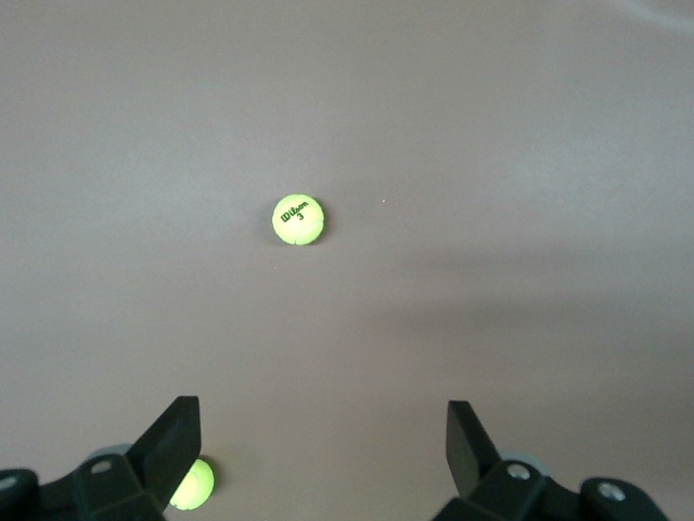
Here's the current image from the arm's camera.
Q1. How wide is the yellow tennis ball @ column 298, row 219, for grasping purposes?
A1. 7 centimetres

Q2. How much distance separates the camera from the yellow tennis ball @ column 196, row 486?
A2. 61 centimetres

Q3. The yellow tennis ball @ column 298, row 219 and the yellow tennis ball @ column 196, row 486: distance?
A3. 42 centimetres

